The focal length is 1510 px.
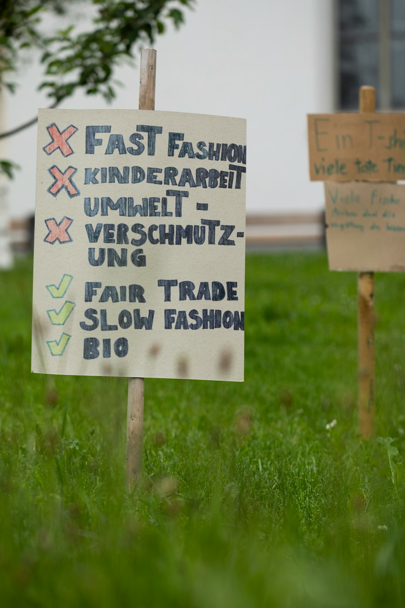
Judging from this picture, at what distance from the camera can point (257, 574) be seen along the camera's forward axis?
2.51 meters

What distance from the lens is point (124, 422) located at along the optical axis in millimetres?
6241

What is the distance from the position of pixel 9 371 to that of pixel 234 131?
162cm

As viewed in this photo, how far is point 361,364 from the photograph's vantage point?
21.7ft

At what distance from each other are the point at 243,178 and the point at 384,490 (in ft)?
4.40

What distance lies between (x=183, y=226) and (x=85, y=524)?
136 cm

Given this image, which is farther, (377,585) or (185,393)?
(185,393)

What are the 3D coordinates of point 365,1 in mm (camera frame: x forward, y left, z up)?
(26228, -2831, 5245)

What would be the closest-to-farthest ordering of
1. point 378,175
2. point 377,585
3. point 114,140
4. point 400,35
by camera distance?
point 377,585
point 114,140
point 378,175
point 400,35

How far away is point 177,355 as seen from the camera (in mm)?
4711

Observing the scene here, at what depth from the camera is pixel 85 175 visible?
4.73 metres

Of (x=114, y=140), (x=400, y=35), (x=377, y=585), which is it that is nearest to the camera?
(x=377, y=585)

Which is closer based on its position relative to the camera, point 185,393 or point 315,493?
point 315,493

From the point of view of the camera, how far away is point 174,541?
3298mm

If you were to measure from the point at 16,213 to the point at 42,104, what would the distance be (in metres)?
2.04

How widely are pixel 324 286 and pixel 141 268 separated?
10.8 meters

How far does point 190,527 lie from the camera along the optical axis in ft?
11.6

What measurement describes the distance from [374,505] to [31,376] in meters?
5.10

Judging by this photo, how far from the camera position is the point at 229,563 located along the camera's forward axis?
2.79 metres

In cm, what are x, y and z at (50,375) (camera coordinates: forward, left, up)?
(592, 59, -28)

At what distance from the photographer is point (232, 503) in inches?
152

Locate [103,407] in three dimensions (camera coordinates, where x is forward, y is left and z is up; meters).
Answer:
(3.19, 0.21, -0.22)

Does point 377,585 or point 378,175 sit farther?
point 378,175
